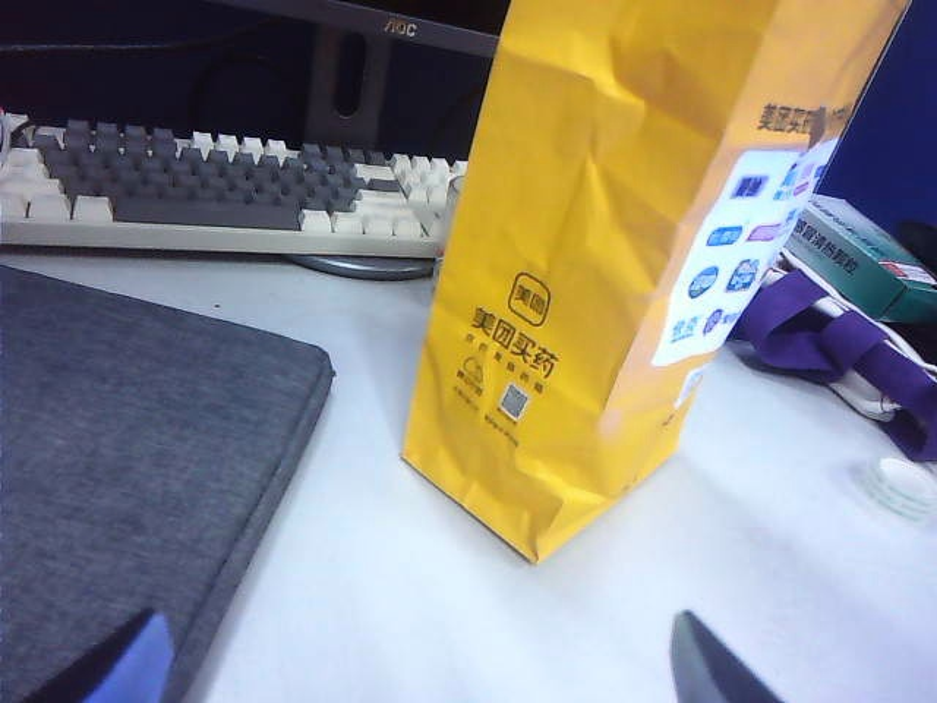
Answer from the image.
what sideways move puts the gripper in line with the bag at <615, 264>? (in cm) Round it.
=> right 6 cm
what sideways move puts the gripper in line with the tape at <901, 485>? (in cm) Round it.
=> right 28 cm
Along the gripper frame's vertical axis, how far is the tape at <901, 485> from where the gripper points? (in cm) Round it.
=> down 20 cm
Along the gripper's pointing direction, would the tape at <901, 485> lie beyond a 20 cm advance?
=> yes
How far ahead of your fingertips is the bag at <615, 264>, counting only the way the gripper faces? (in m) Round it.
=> 0.16 m
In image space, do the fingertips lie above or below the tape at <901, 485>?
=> below
